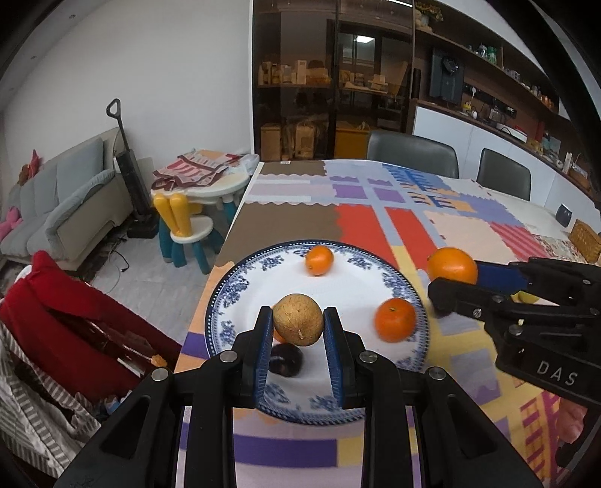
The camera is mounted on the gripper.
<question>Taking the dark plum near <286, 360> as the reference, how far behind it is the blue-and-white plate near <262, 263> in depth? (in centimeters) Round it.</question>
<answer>11 centimeters</answer>
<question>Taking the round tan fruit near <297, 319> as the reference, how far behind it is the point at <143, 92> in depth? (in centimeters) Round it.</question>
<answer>97 centimeters</answer>
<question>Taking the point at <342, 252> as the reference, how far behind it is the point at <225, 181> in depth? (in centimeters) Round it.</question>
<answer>82 centimeters</answer>
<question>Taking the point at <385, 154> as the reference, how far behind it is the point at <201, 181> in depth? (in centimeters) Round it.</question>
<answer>46 centimeters</answer>
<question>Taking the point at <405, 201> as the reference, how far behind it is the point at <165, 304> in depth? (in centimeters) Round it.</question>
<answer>65 centimeters</answer>
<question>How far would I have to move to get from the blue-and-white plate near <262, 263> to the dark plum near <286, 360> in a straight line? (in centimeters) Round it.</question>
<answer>13 centimeters</answer>
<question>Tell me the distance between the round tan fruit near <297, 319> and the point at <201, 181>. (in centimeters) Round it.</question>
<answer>118 centimeters</answer>
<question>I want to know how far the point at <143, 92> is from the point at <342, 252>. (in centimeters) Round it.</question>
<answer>185 centimeters</answer>
